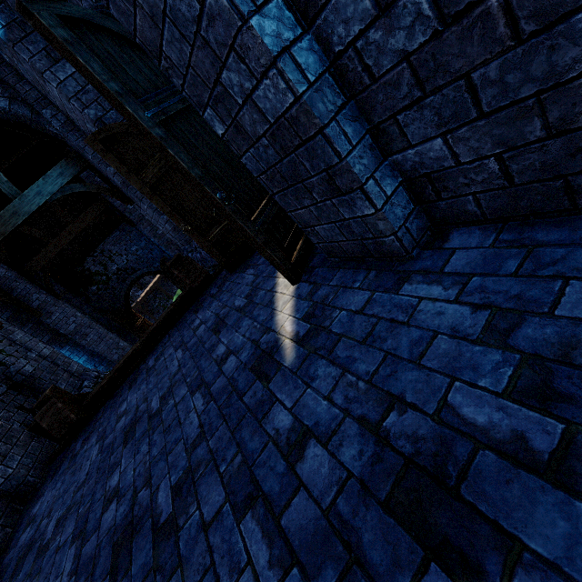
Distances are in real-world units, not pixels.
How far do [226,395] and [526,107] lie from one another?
245 cm

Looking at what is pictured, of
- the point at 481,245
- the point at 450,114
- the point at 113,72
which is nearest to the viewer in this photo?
the point at 450,114

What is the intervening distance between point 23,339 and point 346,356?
9142mm

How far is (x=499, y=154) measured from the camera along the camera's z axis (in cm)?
132

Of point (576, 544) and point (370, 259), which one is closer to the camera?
point (576, 544)

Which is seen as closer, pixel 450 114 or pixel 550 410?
pixel 550 410

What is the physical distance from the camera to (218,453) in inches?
76.0

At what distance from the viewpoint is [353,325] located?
187cm

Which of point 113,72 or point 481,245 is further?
point 113,72

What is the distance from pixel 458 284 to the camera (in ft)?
4.97

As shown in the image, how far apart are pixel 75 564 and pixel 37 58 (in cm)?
562

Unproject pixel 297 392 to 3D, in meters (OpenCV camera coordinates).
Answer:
(0.04, 0.63, 1.80)

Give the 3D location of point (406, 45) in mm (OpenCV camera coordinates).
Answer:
(480, -1022, 1214)

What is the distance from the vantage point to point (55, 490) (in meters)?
3.65

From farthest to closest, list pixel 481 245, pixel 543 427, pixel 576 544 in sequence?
pixel 481 245
pixel 543 427
pixel 576 544

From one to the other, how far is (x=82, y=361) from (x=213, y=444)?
1344cm

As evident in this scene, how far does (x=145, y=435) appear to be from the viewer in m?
2.94

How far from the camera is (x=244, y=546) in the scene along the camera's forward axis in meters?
1.35

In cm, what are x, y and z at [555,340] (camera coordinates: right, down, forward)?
(95, 18, 105)

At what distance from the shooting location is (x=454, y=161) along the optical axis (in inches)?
58.4

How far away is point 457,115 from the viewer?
1302 mm

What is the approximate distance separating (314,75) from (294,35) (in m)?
0.18

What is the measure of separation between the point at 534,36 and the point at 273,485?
2085mm
